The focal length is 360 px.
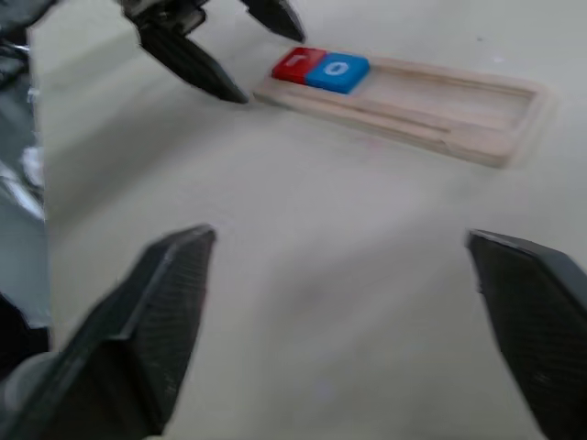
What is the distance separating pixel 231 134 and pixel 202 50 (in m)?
0.065

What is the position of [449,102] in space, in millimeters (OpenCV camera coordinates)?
(84, -61, 188)

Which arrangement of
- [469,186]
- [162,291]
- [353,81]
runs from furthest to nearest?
[353,81] → [469,186] → [162,291]

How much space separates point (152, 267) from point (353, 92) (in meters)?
0.178

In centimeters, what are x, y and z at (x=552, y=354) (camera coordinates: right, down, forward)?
(4.9, 2.5, 6.7)

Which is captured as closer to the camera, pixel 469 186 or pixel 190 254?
pixel 190 254

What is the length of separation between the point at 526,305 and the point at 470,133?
4.65 inches

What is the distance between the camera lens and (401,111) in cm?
19.2

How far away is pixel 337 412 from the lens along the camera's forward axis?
0.108 m

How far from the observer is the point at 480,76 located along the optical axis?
0.190m

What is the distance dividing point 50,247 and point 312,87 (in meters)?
0.187

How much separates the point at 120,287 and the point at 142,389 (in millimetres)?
18

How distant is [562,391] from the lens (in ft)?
0.213

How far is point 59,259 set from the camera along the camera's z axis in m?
0.207

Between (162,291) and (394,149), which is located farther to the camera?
(394,149)

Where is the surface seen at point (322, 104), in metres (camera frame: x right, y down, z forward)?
(0.020, -0.068, 0.214)

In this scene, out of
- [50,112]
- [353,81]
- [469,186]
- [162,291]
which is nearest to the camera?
[162,291]

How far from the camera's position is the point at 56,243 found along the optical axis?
0.216 m

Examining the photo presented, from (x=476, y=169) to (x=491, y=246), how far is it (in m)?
0.082

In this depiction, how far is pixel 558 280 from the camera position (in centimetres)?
6.7

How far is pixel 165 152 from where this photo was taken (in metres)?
0.228

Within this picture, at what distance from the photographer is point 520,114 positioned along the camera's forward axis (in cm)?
17.0

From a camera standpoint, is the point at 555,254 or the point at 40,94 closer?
the point at 555,254
